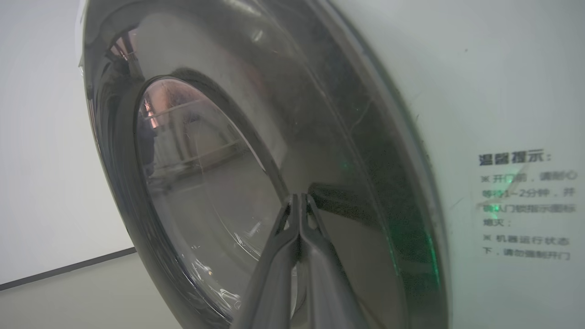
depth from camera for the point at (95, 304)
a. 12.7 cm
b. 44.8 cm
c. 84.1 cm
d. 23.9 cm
c
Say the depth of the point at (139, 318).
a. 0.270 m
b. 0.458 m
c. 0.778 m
c
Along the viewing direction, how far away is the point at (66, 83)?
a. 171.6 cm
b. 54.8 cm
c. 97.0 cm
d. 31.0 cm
c
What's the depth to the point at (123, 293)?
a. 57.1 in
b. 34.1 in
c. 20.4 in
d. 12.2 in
b
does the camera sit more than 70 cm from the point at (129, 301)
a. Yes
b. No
a
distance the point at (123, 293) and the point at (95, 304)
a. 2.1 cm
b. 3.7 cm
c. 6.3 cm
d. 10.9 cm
d
